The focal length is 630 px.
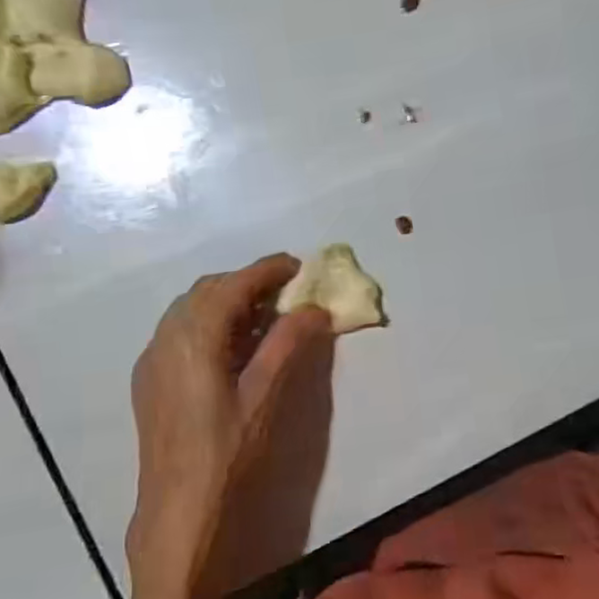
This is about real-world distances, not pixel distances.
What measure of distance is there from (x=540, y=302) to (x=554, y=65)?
6.47 inches

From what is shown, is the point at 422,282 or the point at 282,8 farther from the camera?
the point at 422,282

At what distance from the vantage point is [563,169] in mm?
420

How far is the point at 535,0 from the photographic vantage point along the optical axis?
1.298ft

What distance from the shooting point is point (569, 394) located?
1.388ft

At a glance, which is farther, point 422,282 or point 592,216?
point 422,282

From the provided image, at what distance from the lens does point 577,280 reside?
0.425m

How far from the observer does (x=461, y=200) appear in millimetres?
453

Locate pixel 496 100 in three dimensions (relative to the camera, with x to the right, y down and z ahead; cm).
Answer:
(14.1, -14.3, 42.8)

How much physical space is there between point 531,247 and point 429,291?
0.262 ft

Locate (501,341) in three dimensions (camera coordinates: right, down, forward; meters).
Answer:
(0.146, 0.028, 0.445)

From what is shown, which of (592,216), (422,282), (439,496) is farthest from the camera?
(422,282)

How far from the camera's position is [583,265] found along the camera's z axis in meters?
0.422

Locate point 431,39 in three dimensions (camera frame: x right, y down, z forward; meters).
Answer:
(0.095, -0.186, 0.426)

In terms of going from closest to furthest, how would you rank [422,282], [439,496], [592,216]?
[439,496] → [592,216] → [422,282]

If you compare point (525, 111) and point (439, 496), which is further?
point (525, 111)

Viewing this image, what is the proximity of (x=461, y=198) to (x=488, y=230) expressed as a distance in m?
0.031

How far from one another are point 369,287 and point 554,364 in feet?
0.515

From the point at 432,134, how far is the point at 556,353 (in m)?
0.179

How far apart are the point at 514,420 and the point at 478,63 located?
0.251 meters

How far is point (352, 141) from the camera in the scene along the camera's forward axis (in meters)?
0.455

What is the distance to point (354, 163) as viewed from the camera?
45.9 centimetres

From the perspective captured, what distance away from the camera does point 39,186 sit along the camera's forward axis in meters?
0.402
